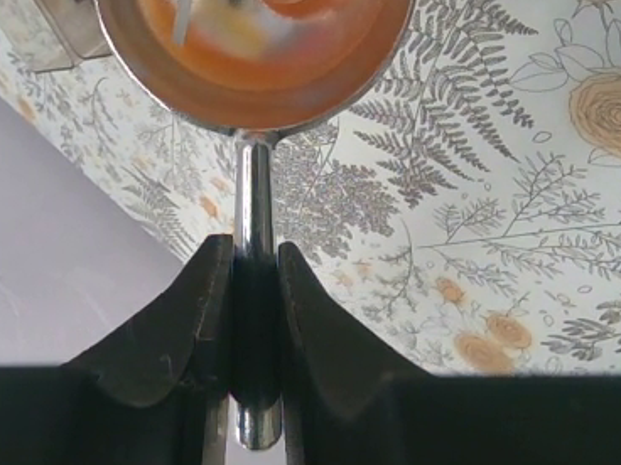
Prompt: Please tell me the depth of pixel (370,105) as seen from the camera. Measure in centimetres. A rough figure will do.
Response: About 34 centimetres

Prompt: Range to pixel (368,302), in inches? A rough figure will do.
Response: About 19 inches

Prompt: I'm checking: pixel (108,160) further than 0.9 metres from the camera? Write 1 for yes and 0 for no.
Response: 0

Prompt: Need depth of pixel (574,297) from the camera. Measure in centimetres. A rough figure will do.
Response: About 34 centimetres

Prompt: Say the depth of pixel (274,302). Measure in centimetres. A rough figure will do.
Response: About 12 centimetres

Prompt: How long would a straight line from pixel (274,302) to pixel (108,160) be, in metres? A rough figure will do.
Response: About 0.53 metres

